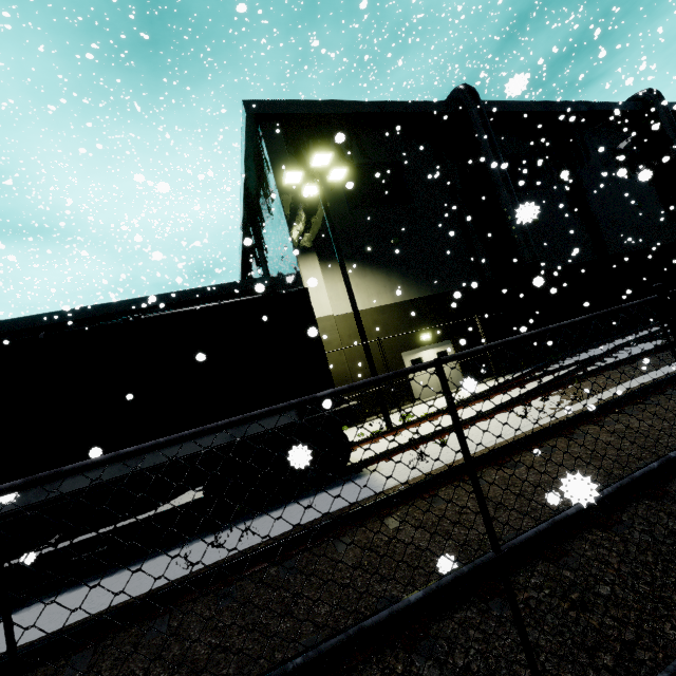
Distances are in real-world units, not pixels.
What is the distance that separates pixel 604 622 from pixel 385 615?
1920 mm

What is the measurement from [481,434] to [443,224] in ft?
47.3

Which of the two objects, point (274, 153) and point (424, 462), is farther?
point (274, 153)

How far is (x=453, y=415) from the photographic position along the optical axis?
1.83 m

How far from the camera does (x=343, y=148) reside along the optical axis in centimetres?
1798

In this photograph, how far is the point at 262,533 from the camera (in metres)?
5.48

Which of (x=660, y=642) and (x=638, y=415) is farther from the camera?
(x=638, y=415)

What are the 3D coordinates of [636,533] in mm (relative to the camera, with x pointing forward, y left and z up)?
(2992, -2642, -1735)

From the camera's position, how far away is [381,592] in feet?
10.5

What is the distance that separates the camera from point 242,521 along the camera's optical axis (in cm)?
604

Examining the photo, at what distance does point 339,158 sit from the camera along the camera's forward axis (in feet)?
58.2

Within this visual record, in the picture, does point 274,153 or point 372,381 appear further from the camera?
point 274,153

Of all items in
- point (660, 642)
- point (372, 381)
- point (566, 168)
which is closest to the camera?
point (372, 381)

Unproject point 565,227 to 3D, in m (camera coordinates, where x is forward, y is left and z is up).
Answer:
(21.66, -14.58, 7.07)

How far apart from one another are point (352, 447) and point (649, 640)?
7.67 meters

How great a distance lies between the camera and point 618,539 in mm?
2980

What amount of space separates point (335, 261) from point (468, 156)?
11.5 metres

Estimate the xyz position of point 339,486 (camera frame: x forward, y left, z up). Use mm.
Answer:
(6570, -31, -2885)

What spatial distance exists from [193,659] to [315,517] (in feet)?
9.14

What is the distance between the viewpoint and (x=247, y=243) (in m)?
5.70

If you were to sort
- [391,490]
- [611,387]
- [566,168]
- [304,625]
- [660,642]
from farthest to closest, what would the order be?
[566,168] > [611,387] > [391,490] > [304,625] > [660,642]

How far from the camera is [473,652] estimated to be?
232 centimetres

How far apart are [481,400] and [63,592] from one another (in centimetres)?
1085
